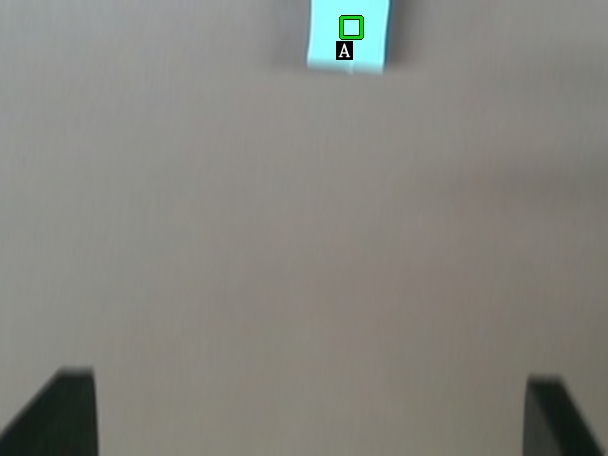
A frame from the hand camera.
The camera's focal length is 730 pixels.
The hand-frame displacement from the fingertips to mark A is 0.6 cm right, 11.8 cm up and 41.1 cm forward.
